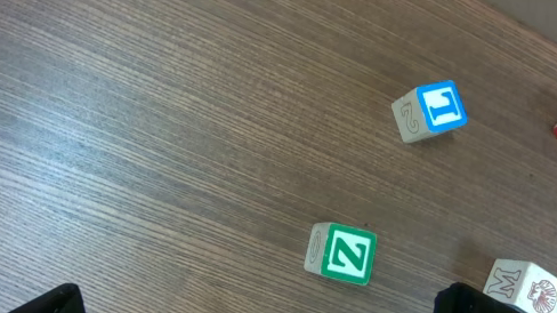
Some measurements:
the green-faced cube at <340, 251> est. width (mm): 39
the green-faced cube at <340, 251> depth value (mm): 208
